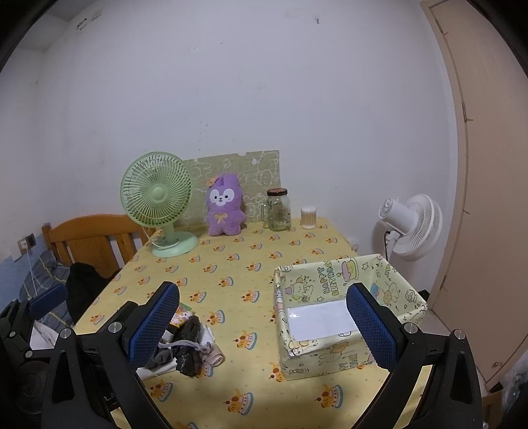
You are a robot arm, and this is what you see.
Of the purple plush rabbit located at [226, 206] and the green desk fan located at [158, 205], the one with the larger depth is the purple plush rabbit.
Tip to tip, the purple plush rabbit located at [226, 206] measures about 0.229 m.
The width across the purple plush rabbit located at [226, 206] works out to 0.135 m.
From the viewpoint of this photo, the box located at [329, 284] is 0.331 m away.
